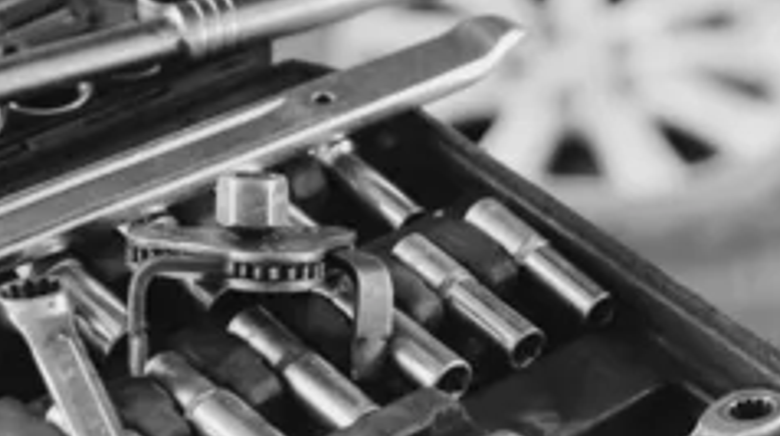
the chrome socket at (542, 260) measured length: 0.06 m.
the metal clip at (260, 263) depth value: 1.16 m.
